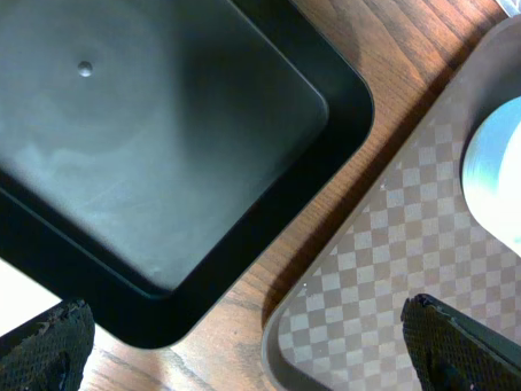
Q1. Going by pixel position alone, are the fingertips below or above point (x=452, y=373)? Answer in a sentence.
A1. In the shot, the fingertips are above point (x=452, y=373).

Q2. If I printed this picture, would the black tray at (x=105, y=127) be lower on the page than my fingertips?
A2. No.

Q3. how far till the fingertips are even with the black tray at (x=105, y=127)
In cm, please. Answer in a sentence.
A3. The fingertips would draw level with the black tray at (x=105, y=127) after a forward move of 13.5 cm.

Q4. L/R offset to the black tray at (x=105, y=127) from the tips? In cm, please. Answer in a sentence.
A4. The side offset from the fingertips to the black tray at (x=105, y=127) works out to 8.0 cm left.

